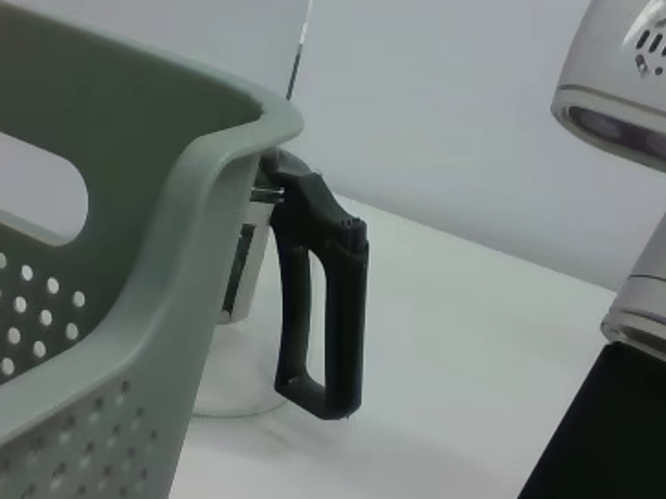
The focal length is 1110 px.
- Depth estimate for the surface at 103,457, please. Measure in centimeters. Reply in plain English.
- The photo places the surface at 103,457 at a depth of 23.1 cm.
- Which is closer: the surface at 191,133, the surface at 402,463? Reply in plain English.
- Of the surface at 191,133 and the surface at 402,463, nearest the camera position is the surface at 191,133.
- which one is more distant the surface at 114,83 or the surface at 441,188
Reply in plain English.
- In this photo, of the surface at 114,83 and the surface at 441,188, the more distant one is the surface at 441,188.
